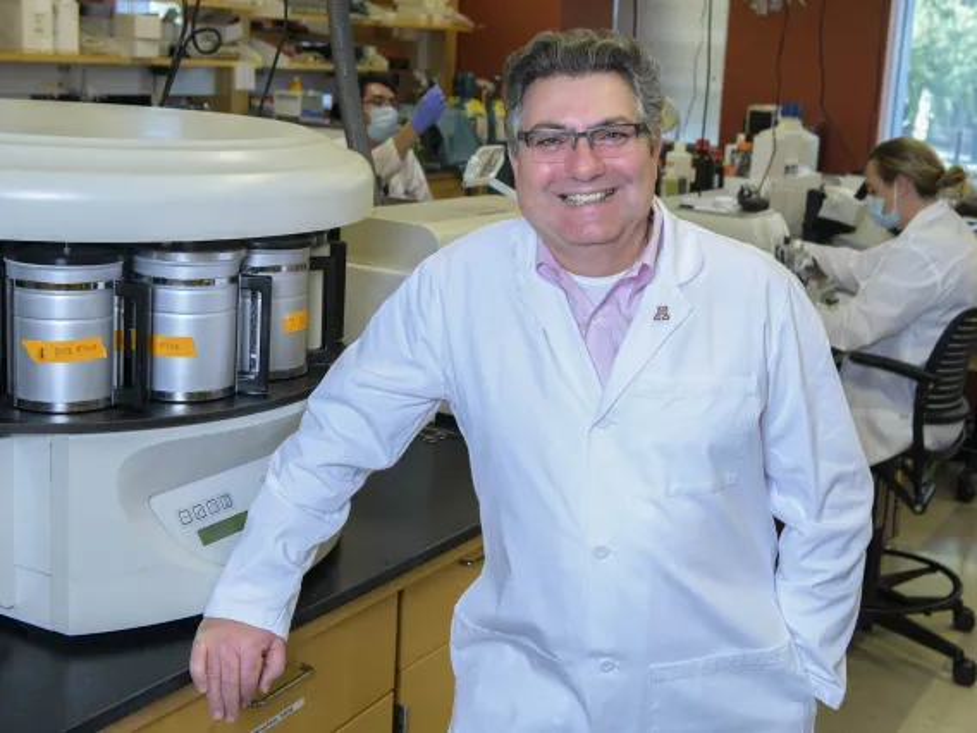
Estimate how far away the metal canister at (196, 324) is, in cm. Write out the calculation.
Opposite edges: (189, 248), (189, 402)
Real size ≈ 17.1 cm
Apparent size = 402 − 248 = 154 px
Focal length ≈ 1250 px
Distance = focal length × real size ÷ apparent size = 1250 × 17.1 ÷ 154 = 138.8 cm
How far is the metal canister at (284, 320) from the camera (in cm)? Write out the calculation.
Opposite edges: (278, 238), (271, 380)
Real size ≈ 17.0 cm
Apparent size = √((278 − 271)² + (380 − 238)²) = 142 px
Distance = focal length × real size ÷ apparent size = 1250 × 17.0 ÷ 142 = 149.6 cm
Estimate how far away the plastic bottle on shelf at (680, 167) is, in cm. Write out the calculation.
Opposite edges: (681, 141), (675, 193)
Real size ≈ 19.2 cm
Apparent size = √((681 − 675)² + (193 − 141)²) = 52 px
Distance = focal length × real size ÷ apparent size = 1250 × 19.2 ÷ 52 = 461.5 cm
